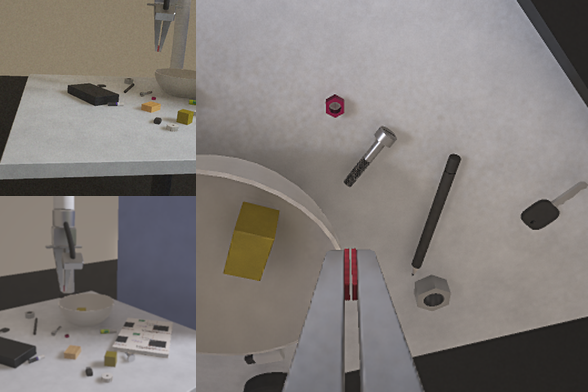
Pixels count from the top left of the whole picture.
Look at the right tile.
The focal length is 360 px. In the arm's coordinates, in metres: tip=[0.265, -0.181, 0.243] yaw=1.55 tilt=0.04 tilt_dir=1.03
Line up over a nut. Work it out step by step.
Nut: at (337, 111)
Where the gripper would land: (339, 105)
Gap right in the picture ≈ -0.002 m
Gap up in the picture ≈ -0.002 m
Picture right, in the arm's axes = (cos(yaw), sin(yaw)) = (cos(1.55), sin(1.55)) = (0.021, 1.000)
Picture up, in the arm's axes = (-sin(yaw), cos(yaw)) = (-1.000, 0.021)
Move = gap right × picture right + gap up × picture up = -0.002 × (0.021, 1.000) + (-0.002) × (-1.000, 0.021) = (0.002, -0.002) m
Target = tip + move = (0.265, -0.181) + (0.002, -0.002) = (0.267, -0.183) m
Length of the move = √(0.002² + (-0.002)²) = 0.003 m
Lined up already (within 0.02 m)? 0.003 < 0.02, so yes
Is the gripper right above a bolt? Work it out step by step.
Bolt: at (383, 140)
Where the gripper would land: (339, 105)
Gap right in the picture ≈ 0.029 m
Gap up in the picture ≈ -0.020 m
Picture right, in the arm's axes = (cos(yaw), sin(yaw)) = (cos(1.55), sin(1.55)) = (0.021, 1.000)
Picture up, in the arm's axes = (-sin(yaw), cos(yaw)) = (-1.000, 0.021)
Move = gap right × picture right + gap up × picture up = 0.029 × (0.021, 1.000) + (-0.020) × (-1.000, 0.021) = (0.021, 0.029) m
Target = tip + move = (0.265, -0.181) + (0.021, 0.029) = (0.286, -0.152) m
Length of the move = √(0.021² + 0.029²) = 0.036 m
Lined up (within 0.02 m)? 0.036 ≥ 0.02, so no
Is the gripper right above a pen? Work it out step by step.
Pen: at (436, 210)
Where the gripper would land: (339, 105)
Gap right in the picture ≈ 0.079 m
Gap up in the picture ≈ -0.090 m
Picture right, in the arm's axes = (cos(yaw), sin(yaw)) = (cos(1.55), sin(1.55)) = (0.021, 1.000)
Picture up, in the arm's axes = (-sin(yaw), cos(yaw)) = (-1.000, 0.021)
Move = gap right × picture right + gap up × picture up = 0.079 × (0.021, 1.000) + (-0.090) × (-1.000, 0.021) = (0.092, 0.077) m
Target = tip + move = (0.265, -0.181) + (0.092, 0.077) = (0.357, -0.104) m
Length of the move = √(0.092² + 0.077²) = 0.120 m
Lined up (within 0.02 m)? 0.120 ≥ 0.02, so no
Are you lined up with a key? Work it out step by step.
Key: at (548, 209)
Where the gripper would land: (339, 105)
Gap right in the picture ≈ 0.179 m
Gap up in the picture ≈ -0.099 m
Picture right, in the arm's axes = (cos(yaw), sin(yaw)) = (cos(1.55), sin(1.55)) = (0.021, 1.000)
Picture up, in the arm's axes = (-sin(yaw), cos(yaw)) = (-1.000, 0.021)
Move = gap right × picture right + gap up × picture up = 0.179 × (0.021, 1.000) + (-0.099) × (-1.000, 0.021) = (0.103, 0.177) m
Target = tip + move = (0.265, -0.181) + (0.103, 0.177) = (0.368, -0.004) m
Length of the move = √(0.103² + 0.177²) = 0.205 m
Lined up (within 0.02 m)? 0.205 ≥ 0.02, so no
